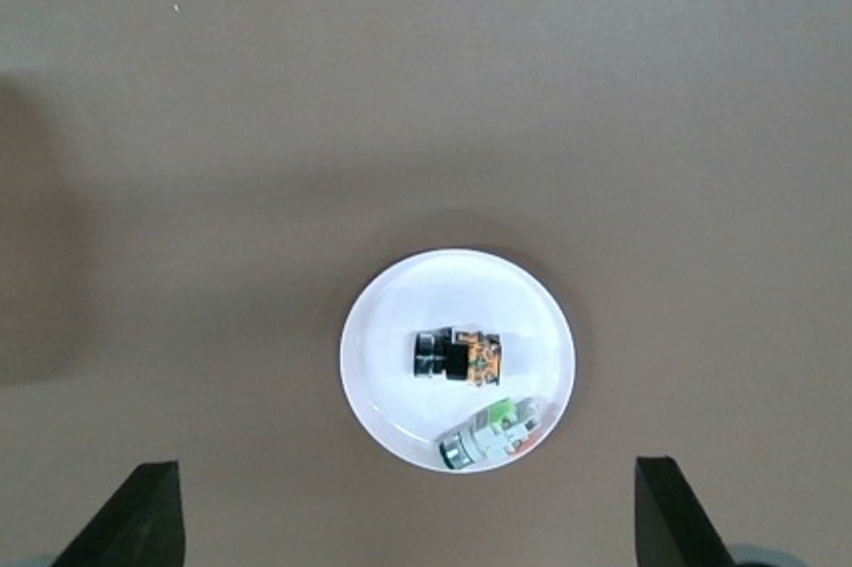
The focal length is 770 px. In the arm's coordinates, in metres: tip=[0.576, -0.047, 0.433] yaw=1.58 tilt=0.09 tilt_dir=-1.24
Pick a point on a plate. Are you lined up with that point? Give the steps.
Plate: pixel (438, 289)
Going straight down, the gripper lands at: (488, 188)
Error right in the picture ≈ -0.039 m
Error up in the picture ≈ -0.080 m
Picture right, in the arm's axes = (cos(yaw), sin(yaw)) = (cos(1.58), sin(1.58)) = (-0.009, 1.000)
Picture up, in the arm's axes = (-sin(yaw), cos(yaw)) = (-1.000, -0.009)
Move = error right × picture right + error up × picture up = -0.039 × (-0.009, 1.000) + (-0.080) × (-1.000, -0.009) = (0.080, -0.038) m
Target = tip + move = (0.576, -0.047) + (0.080, -0.038) = (0.656, -0.085) m
Distance to move = √(0.080² + (-0.038)²) = 0.089 m
Lined up (within 0.02 m)? 0.089 ≥ 0.02, so no
